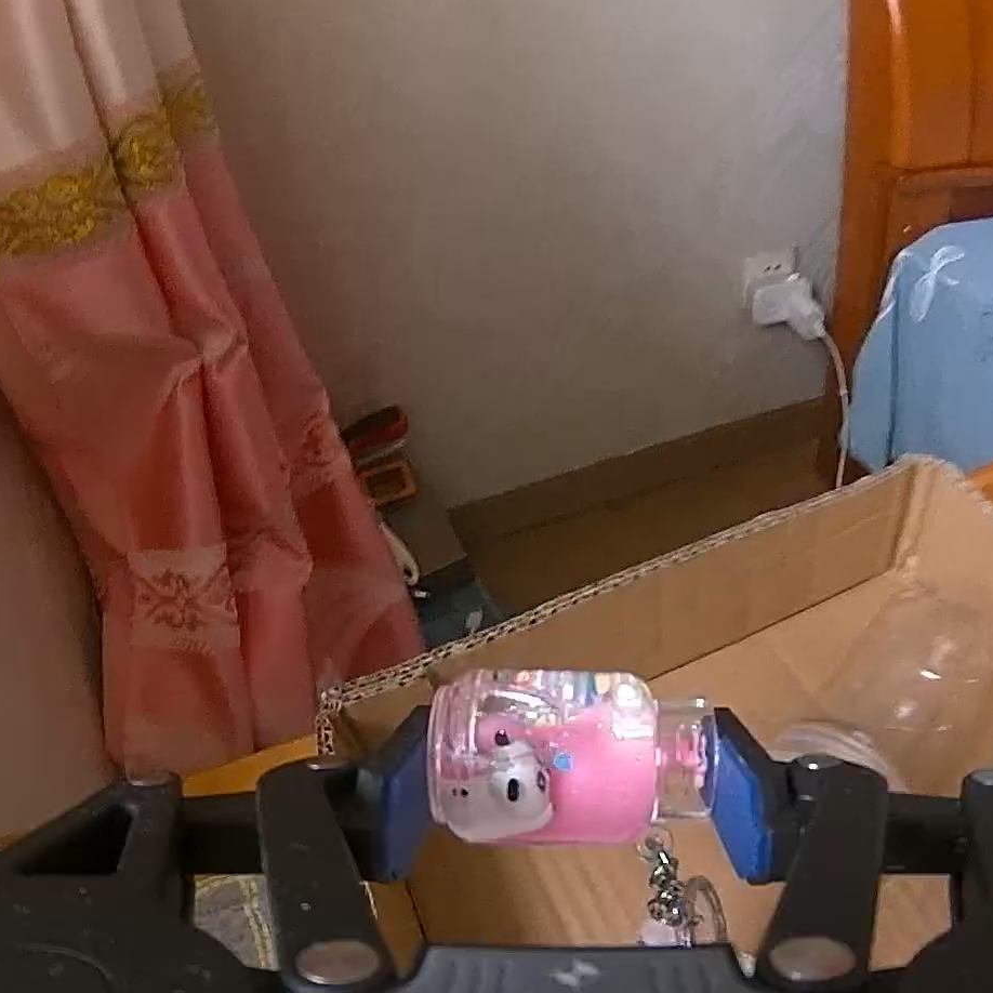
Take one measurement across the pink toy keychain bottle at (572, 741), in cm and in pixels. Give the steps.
Actual size ≈ 3.0 cm
Edges: (572, 671), (572, 843)
Size in the image = 843 − 671 = 172 px
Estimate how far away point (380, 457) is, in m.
0.930
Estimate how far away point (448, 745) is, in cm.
12.7
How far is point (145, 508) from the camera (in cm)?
56.5
